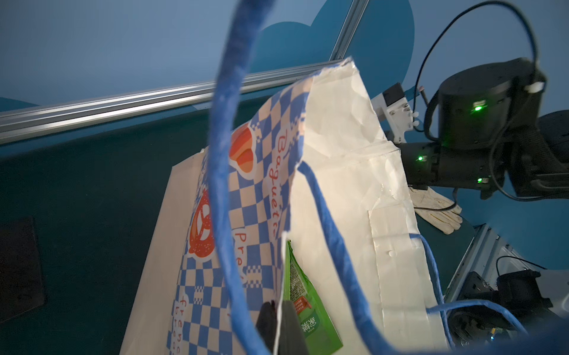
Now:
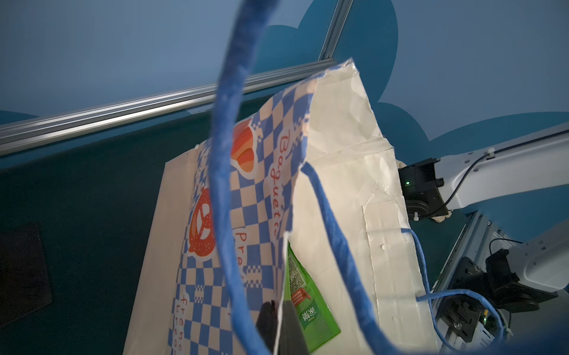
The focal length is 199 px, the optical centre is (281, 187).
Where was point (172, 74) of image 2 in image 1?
[179, 68]
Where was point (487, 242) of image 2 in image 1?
[495, 257]
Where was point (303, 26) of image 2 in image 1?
[316, 24]
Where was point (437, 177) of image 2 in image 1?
moved
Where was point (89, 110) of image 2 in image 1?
[92, 101]
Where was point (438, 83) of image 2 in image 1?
hidden
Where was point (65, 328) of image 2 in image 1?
[58, 330]
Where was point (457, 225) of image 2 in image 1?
[465, 237]
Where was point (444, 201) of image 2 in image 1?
moved
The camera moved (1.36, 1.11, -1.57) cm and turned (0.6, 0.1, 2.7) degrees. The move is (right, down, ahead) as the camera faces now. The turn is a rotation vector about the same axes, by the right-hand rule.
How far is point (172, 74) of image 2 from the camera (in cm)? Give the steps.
Same point in image 1: (179, 68)
Lens distortion: small, but non-square pixels can throw off triangulation
Depth ≈ 46.1 cm
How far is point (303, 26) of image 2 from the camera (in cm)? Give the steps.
Same point in image 1: (316, 24)
Lens distortion: small, but non-square pixels can throw off triangulation
Depth ≈ 58.1 cm
